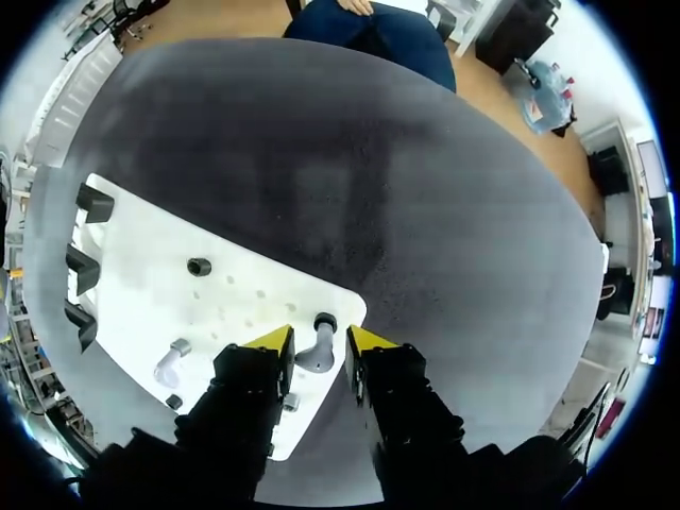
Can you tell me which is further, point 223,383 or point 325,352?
point 325,352

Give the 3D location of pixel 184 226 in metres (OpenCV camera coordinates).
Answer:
(-0.093, -0.014, 0.124)

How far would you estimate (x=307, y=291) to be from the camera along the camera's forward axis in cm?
12.3

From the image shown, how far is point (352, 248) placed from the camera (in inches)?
5.14

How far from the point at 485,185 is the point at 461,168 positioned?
0.024 meters

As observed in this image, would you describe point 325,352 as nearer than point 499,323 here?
Yes

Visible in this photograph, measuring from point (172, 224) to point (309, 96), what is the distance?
0.131 meters

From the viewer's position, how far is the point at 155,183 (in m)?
0.132

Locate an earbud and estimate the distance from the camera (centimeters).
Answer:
[315,357], 8.7 centimeters

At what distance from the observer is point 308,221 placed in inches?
5.16

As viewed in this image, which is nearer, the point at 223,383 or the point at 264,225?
the point at 223,383

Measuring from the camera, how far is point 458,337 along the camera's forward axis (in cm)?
12.9

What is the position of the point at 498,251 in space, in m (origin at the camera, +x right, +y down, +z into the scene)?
(0.126, 0.003, 0.131)

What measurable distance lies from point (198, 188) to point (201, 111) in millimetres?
70

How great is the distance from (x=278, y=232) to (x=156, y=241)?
0.091m

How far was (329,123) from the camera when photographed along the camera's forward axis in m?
0.134

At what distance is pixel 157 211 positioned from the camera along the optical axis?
0.125 m

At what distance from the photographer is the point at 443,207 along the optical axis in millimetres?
132
